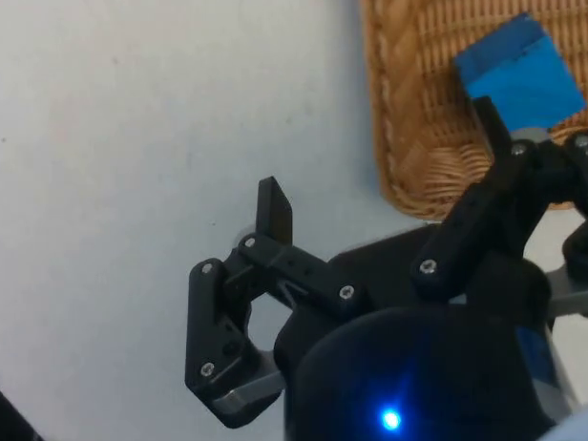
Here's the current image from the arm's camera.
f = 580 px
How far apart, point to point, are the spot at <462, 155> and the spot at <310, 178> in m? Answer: approximately 0.110 m
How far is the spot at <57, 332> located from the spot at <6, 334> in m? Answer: approximately 0.051 m
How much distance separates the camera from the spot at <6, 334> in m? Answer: approximately 0.543 m
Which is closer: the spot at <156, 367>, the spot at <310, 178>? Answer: the spot at <310, 178>
